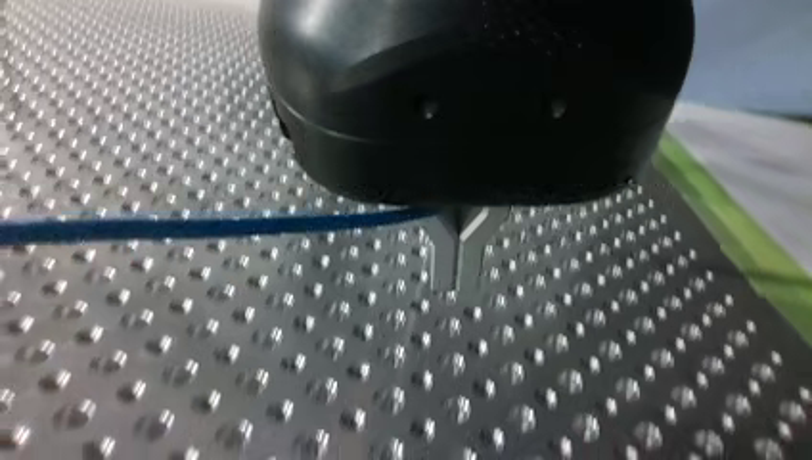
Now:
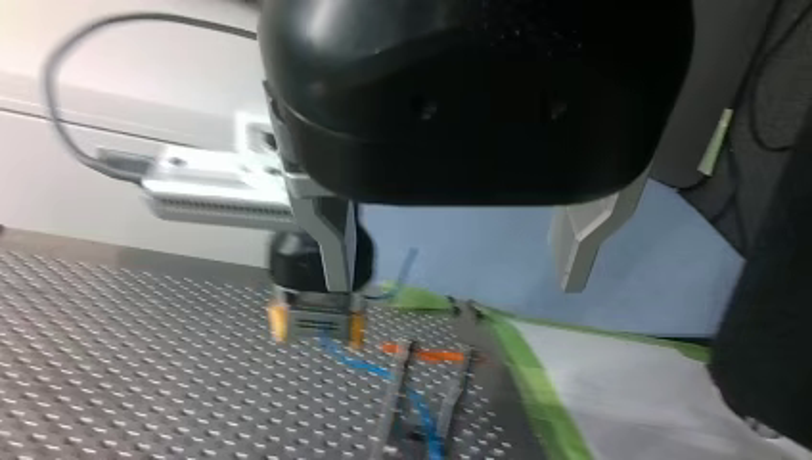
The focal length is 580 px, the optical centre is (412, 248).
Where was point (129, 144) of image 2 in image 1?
out of view
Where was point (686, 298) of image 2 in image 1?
out of view
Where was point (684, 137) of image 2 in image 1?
out of view
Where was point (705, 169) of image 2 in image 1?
out of view
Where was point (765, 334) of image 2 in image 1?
out of view
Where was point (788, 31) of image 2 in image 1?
out of view
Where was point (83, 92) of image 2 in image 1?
out of view
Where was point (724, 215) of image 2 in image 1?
out of view
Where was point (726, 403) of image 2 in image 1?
out of view
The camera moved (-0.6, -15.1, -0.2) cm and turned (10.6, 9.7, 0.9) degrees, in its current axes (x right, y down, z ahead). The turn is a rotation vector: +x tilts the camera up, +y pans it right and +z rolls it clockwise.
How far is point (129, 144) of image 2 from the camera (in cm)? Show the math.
Match in image 1: out of view, so can't triangulate
Estimated depth ≈ 105.5 cm
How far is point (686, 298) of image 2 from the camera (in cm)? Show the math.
Match in image 1: out of view, so can't triangulate
Estimated depth ≈ 89.0 cm
